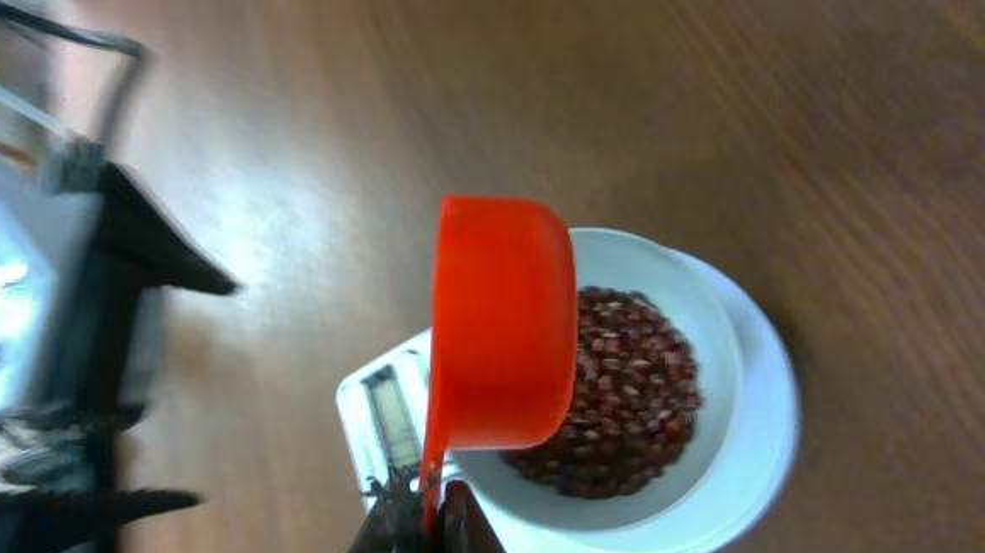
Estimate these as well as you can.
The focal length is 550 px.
### To line the hand up with the orange scoop, how far left or right, and how far up or down, in metres? Leave out the unit. Use signs: + is left and up.
[-0.012, 0.022]

### Identify whether the white bowl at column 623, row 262 is left or right of the gripper in the image.
right

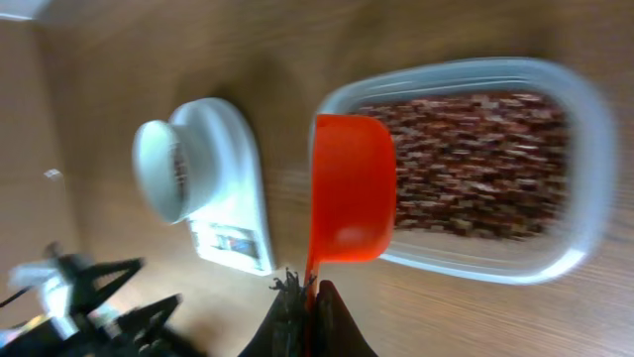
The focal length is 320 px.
### To line the hand up with the orange scoop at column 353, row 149, how far left or right, and how far up or down, in metres? Leave out the unit. Positive means left and up.
[-0.012, 0.037]

### Identify whether the container at column 529, row 262 is left or right of the gripper in the image.
right

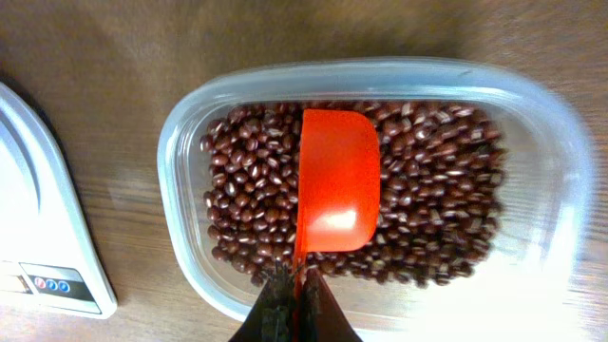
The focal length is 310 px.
### To line the hand up with the orange scoop, how far left or right, and how far up or down, in metres? Leave out the unit. Use signs: + is left and up.
[-0.011, 0.039]

### Identify whether the container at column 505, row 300 is left or right of the gripper in the image.
right

